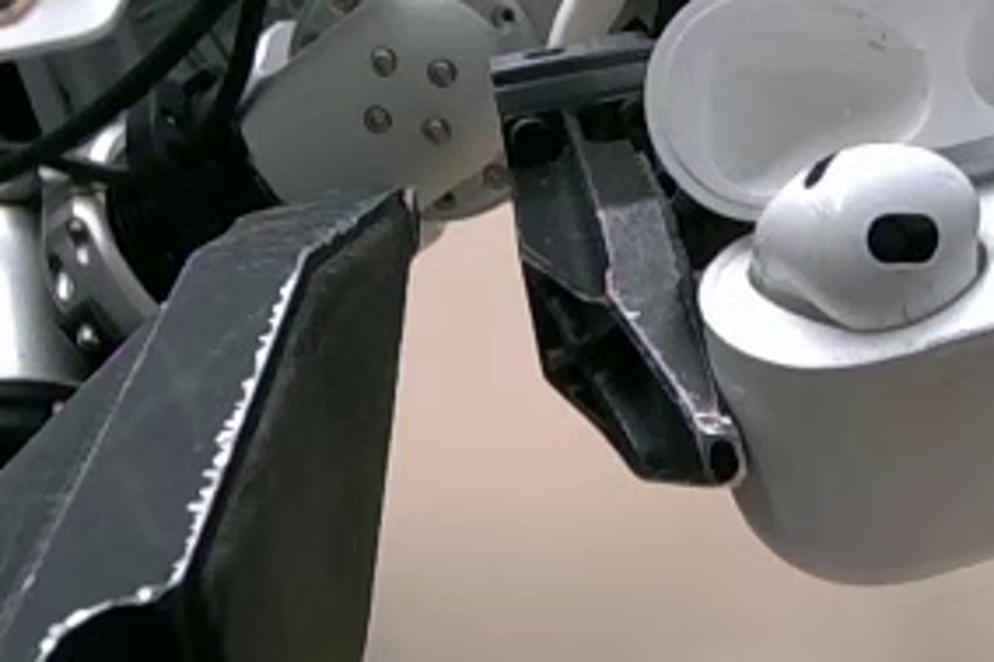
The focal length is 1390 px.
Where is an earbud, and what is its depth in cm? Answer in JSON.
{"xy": [866, 246], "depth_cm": 11.2}
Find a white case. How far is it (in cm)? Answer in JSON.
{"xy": [936, 443], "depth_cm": 11.8}
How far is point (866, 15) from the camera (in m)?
0.142
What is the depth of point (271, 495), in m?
0.065
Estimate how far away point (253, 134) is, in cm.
27.3
